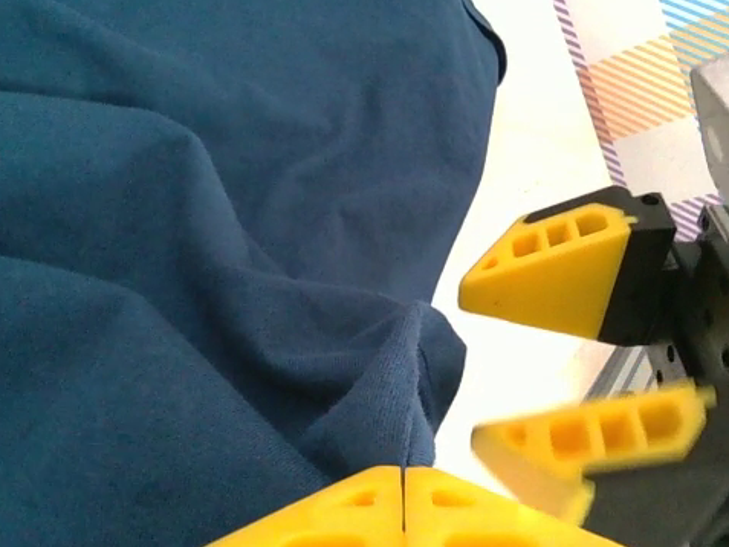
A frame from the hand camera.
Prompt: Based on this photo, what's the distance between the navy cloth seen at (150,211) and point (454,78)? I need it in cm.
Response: 21.5 cm

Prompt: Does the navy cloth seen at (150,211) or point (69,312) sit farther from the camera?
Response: The navy cloth seen at (150,211)

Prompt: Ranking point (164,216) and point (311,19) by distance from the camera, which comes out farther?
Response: Point (311,19)

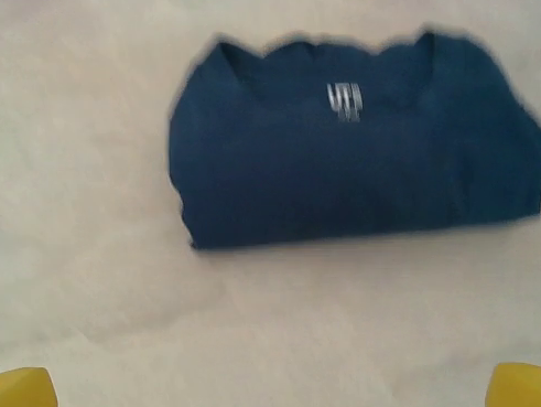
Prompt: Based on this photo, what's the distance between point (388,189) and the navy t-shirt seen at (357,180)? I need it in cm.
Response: 1.9 cm

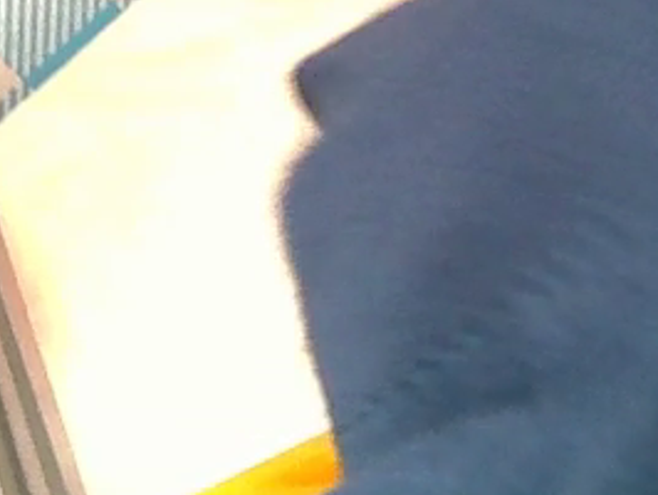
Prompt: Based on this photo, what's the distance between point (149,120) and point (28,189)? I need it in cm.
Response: 9.0 cm

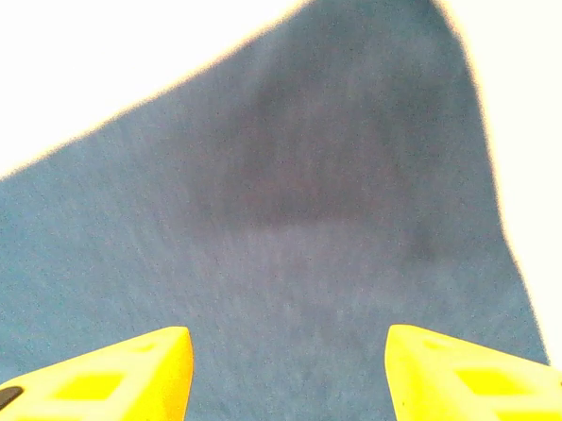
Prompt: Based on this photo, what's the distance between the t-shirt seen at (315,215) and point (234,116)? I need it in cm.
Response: 4.1 cm

